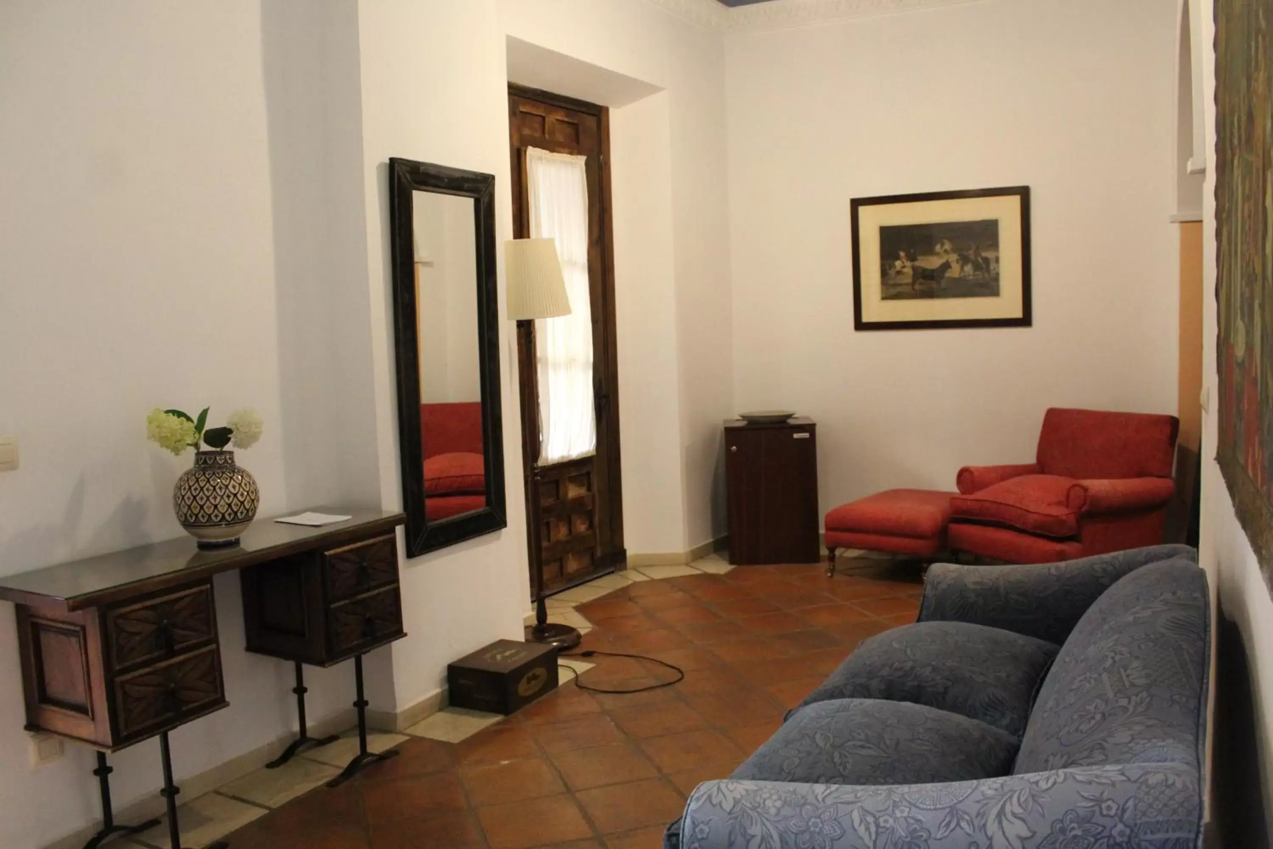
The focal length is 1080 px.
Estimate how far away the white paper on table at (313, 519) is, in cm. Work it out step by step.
Opposite edges: (275, 522), (351, 515)
Actual span ≈ 26.4 cm
Span in the image = √((351 - 275)² + (522 - 515)²) = 76 px
Distance from the camera = focal length × actual span / span in the image = 1080 × 26.4 / 76 = 375.2 cm
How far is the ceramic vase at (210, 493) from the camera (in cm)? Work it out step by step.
Opposite edges: (216, 449), (216, 548)
Actual span ≈ 29.8 cm
Span in the image = 548 - 449 = 99 px
Distance from the camera = focal length × actual span / span in the image = 1080 × 29.8 / 99 = 325.1 cm
